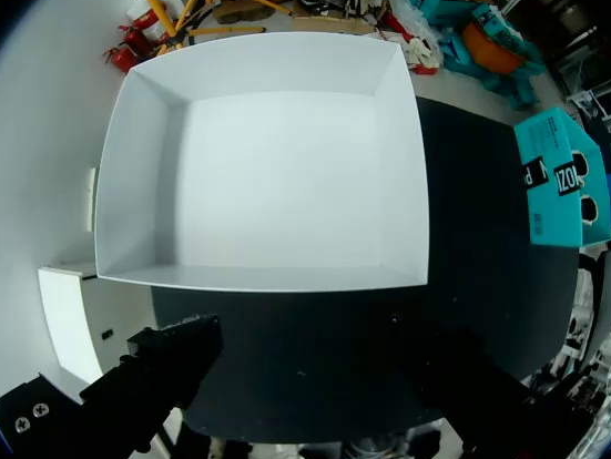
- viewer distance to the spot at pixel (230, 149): 0.346 m.
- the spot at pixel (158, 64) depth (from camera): 0.228 m.
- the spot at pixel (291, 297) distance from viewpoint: 0.342 m.
